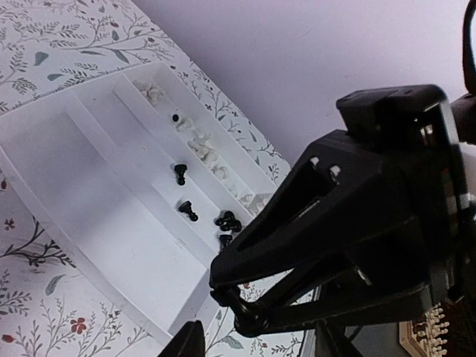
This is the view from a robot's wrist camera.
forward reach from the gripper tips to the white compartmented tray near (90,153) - 183mm
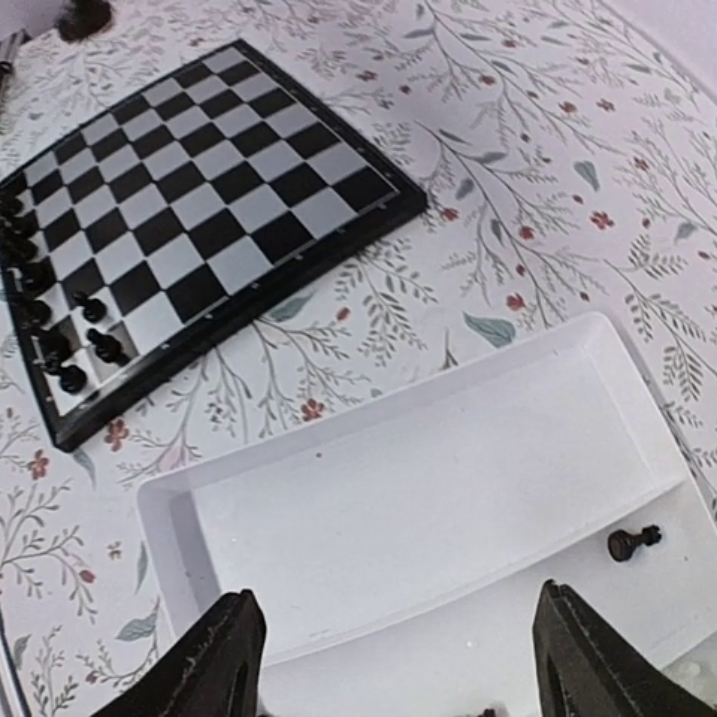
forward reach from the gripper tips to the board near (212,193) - 280mm
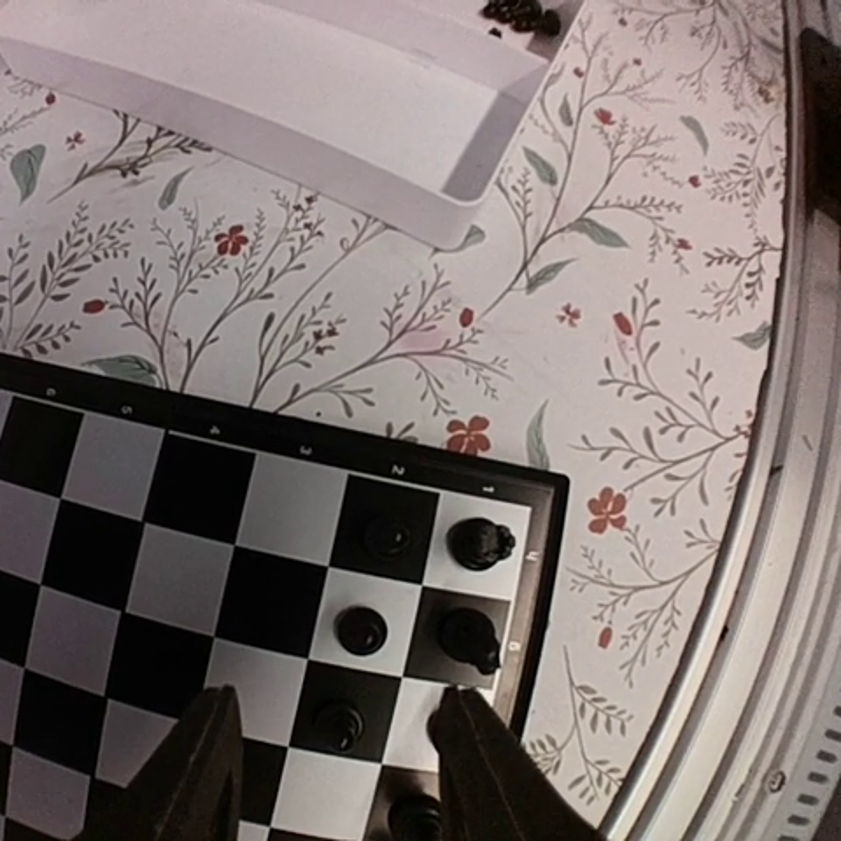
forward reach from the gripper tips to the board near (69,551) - 87mm
